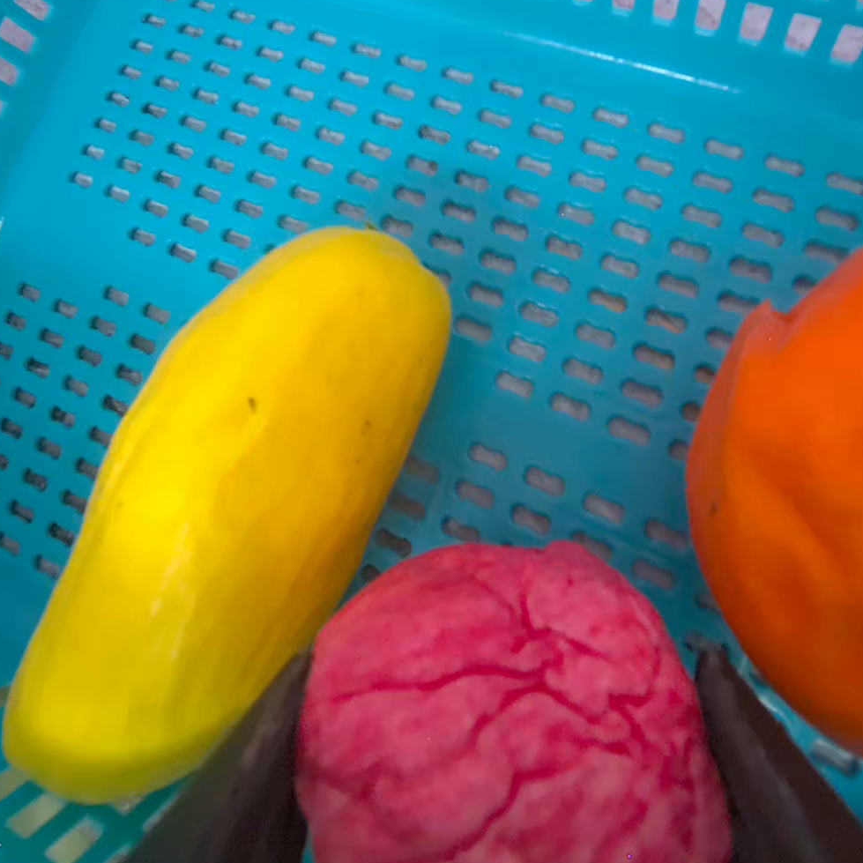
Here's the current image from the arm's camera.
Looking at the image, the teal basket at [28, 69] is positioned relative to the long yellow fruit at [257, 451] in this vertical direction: up.
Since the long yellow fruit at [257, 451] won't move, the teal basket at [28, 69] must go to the right in the image to meet it.
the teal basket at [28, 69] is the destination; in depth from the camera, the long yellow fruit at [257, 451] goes farther
